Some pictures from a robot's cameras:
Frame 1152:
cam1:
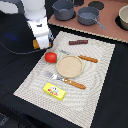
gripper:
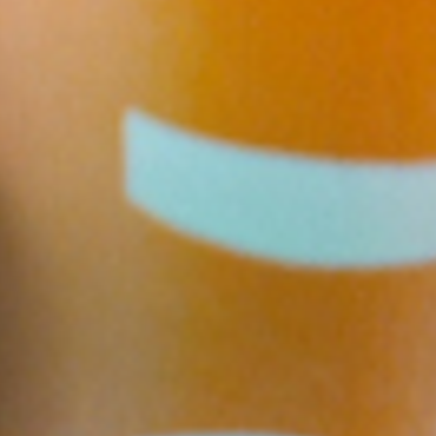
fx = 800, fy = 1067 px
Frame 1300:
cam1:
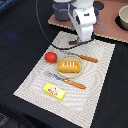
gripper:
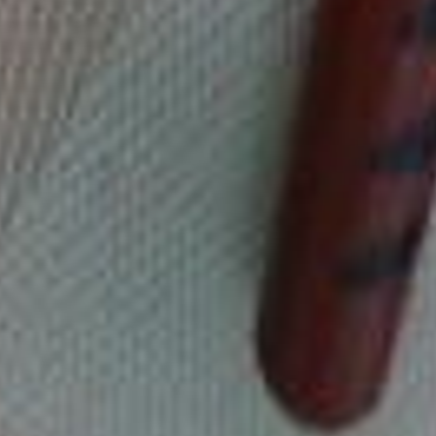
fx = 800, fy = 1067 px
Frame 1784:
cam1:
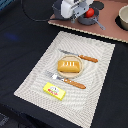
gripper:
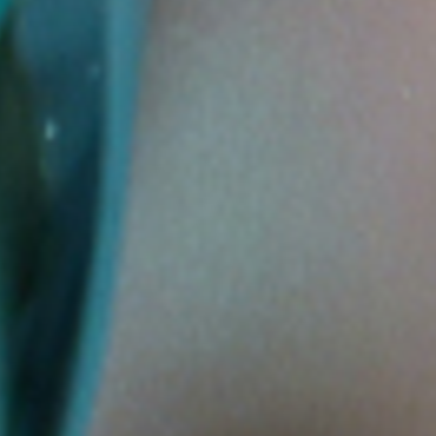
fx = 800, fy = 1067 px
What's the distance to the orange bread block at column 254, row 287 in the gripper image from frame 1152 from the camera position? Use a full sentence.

The orange bread block at column 254, row 287 in the gripper image from frame 1152 sits 0.071 m from the camera.

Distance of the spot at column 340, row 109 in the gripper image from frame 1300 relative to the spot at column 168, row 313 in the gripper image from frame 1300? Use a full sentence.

Measured in 3D, the distance from the spot at column 168, row 313 in the gripper image from frame 1300 to the spot at column 340, row 109 in the gripper image from frame 1300 is 0.050 m.

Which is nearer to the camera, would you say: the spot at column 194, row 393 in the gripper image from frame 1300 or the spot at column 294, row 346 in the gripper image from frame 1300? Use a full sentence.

Comparing the spot at column 194, row 393 in the gripper image from frame 1300 and the spot at column 294, row 346 in the gripper image from frame 1300, the smaller distance from the camera belongs to the spot at column 294, row 346 in the gripper image from frame 1300.

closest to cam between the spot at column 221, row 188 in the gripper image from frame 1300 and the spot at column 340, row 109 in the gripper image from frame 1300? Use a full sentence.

Looking at the spot at column 221, row 188 in the gripper image from frame 1300 and the spot at column 340, row 109 in the gripper image from frame 1300, what sits nearer the lens is the spot at column 340, row 109 in the gripper image from frame 1300.

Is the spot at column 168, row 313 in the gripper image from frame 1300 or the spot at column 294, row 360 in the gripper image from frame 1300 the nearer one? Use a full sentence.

Comparing the spot at column 168, row 313 in the gripper image from frame 1300 with the spot at column 294, row 360 in the gripper image from frame 1300, the nearer to the camera is the spot at column 294, row 360 in the gripper image from frame 1300.

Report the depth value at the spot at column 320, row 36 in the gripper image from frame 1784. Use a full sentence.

From the lens, the spot at column 320, row 36 in the gripper image from frame 1784 is about 0.087 m away.

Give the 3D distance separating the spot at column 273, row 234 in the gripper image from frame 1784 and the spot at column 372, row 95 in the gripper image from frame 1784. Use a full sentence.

A string stretched from the spot at column 273, row 234 in the gripper image from frame 1784 to the spot at column 372, row 95 in the gripper image from frame 1784 would measure 0.016 m.

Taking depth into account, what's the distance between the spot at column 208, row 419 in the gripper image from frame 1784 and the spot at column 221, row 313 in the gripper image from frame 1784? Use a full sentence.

The Euclidean distance from the spot at column 208, row 419 in the gripper image from frame 1784 to the spot at column 221, row 313 in the gripper image from frame 1784 measures 0.011 m.

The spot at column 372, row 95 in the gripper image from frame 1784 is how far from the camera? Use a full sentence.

The camera depth at the spot at column 372, row 95 in the gripper image from frame 1784 is 0.089 m.

